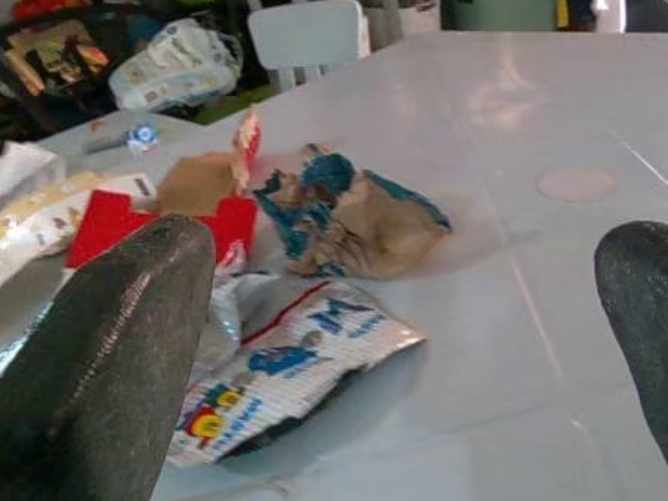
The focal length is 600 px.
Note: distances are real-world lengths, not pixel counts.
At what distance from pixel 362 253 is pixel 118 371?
0.26 metres

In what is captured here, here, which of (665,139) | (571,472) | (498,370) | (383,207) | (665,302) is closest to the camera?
(665,302)

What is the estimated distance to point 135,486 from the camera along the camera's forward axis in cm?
7.7

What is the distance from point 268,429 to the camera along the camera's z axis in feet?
0.80

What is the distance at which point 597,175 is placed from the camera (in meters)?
0.39

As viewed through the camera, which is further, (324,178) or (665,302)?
(324,178)

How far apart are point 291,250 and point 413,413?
0.13 metres

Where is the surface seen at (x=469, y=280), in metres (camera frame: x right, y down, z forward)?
(0.071, 0.015, 0.314)

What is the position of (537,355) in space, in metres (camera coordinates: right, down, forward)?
(0.087, 0.045, 0.258)

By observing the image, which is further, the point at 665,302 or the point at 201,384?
the point at 201,384

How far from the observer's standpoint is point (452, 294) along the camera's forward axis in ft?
1.00

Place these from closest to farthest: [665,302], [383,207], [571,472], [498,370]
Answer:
[665,302] < [571,472] < [498,370] < [383,207]

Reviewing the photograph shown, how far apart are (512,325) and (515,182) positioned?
0.498 ft

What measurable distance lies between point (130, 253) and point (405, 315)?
0.23m

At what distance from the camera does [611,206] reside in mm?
352

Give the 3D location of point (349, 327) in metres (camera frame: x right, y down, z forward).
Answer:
(0.008, 0.037, 0.294)

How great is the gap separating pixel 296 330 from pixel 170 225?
0.678 ft

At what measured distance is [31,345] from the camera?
0.07 meters

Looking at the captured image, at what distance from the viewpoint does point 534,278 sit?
304 mm

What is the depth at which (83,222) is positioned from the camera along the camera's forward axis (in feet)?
1.25

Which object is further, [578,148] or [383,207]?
[578,148]

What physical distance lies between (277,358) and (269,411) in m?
0.03

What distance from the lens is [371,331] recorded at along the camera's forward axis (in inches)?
11.35
